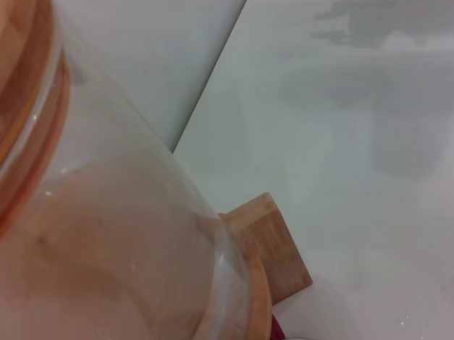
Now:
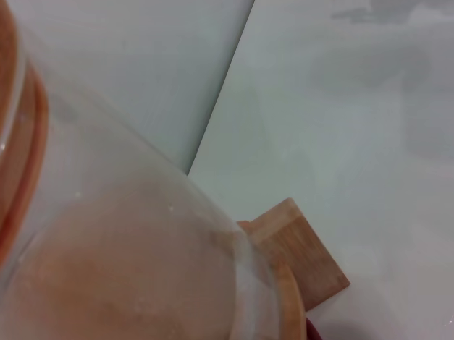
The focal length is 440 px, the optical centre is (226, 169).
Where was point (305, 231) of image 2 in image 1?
[279, 225]
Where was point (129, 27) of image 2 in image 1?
[121, 19]
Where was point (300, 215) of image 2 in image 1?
[276, 209]
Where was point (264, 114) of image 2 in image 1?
[243, 118]
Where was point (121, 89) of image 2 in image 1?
[107, 78]
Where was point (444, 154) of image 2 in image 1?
[408, 169]
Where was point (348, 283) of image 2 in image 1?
[311, 283]
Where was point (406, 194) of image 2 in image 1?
[370, 203]
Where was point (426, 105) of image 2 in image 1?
[394, 123]
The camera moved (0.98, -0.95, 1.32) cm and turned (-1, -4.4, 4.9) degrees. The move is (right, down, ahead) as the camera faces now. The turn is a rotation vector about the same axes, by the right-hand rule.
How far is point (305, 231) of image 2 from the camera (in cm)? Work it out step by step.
In image 1: (279, 225)
Lens distortion: small
Corrected for the turn = (279, 225) rotated by (1, 4.4, -4.9) degrees = (318, 212)
Shift in y = 212 - 231 = -19 px
Pixels from centre = 212 - 169 = 43 px
Depth = (focal length · move down - pixels from centre · move ahead) / shift = (440 · (-0.95) - 43 · 1.32) / (-19) = (-418 - 56.76) / (-19) = -474.76 / (-19) = 25.0 cm
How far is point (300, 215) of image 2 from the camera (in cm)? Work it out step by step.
In image 1: (276, 209)
Lens distortion: small
Corrected for the turn = (276, 209) rotated by (1, 4.4, -4.9) degrees = (313, 196)
Shift in y = 196 - 215 = -19 px
Pixels from centre = 196 - 169 = 27 px
Depth = (focal length · move down - pixels from centre · move ahead) / shift = (440 · (-0.95) - 27 · 1.32) / (-19) = (-418 - 35.64) / (-19) = -453.64 / (-19) = 23.9 cm
